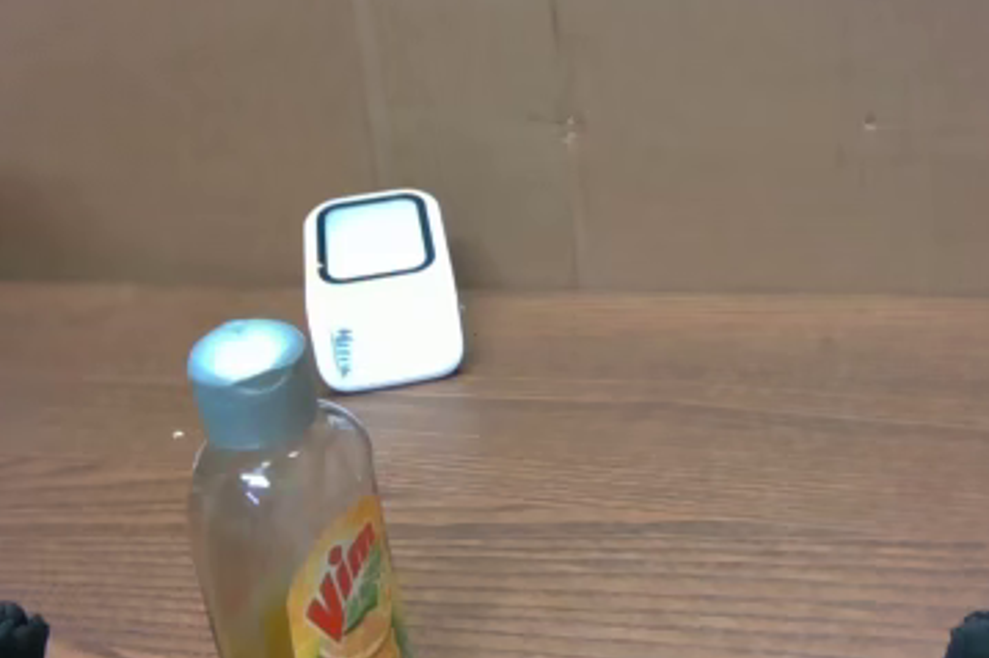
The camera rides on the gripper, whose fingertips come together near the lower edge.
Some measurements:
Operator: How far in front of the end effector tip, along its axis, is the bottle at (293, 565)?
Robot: 11.9 centimetres more.
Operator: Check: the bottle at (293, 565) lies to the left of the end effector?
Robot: yes
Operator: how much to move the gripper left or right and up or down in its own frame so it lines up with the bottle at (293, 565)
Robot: You'd move 6.0 centimetres to the left and 8.6 centimetres down.
